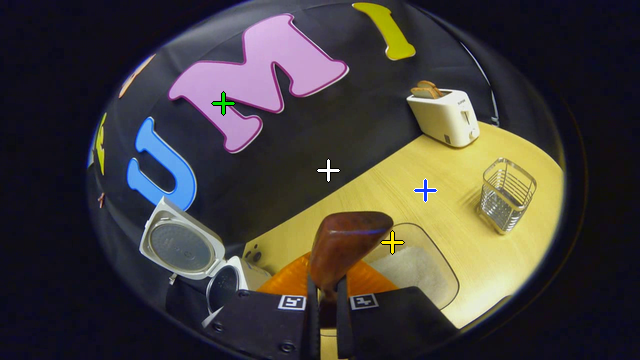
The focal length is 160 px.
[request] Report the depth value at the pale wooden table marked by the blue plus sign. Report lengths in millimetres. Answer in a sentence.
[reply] From the viewpoint of this photo, the pale wooden table marked by the blue plus sign is 335 mm away.
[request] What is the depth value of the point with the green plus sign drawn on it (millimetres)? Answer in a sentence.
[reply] The range from the camera to the point with the green plus sign drawn on it is 257 mm.
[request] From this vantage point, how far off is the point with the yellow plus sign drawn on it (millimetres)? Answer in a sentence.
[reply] Measured from the camera, the point with the yellow plus sign drawn on it is 287 mm away.
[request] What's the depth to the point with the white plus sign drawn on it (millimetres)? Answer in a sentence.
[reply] The point with the white plus sign drawn on it sits 484 mm from the camera.
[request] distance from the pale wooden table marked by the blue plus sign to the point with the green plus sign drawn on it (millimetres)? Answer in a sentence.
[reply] The vector from the pale wooden table marked by the blue plus sign to the point with the green plus sign drawn on it has a length of 519 mm.
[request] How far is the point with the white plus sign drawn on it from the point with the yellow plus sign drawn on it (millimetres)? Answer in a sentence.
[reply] A straight line from the point with the white plus sign drawn on it to the point with the yellow plus sign drawn on it would be 294 mm long.
